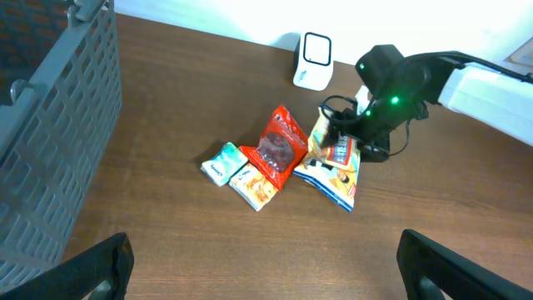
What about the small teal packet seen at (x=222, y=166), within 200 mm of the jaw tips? nope
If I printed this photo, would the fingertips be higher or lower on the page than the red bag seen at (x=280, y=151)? In the photo, the fingertips appear lower than the red bag seen at (x=280, y=151).
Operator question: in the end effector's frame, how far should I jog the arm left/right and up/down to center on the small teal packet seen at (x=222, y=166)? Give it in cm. Move 8.1 cm left and 16.8 cm down.
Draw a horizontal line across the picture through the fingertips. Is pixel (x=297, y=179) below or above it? Pixel (x=297, y=179) appears above the fingertips in the picture.
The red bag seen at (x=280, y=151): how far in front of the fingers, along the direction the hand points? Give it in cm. 40.3 cm from the fingertips.
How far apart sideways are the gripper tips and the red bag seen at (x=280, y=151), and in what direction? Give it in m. Best guess: 0.024 m right.
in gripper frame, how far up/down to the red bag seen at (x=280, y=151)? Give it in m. Shift 0.162 m down.
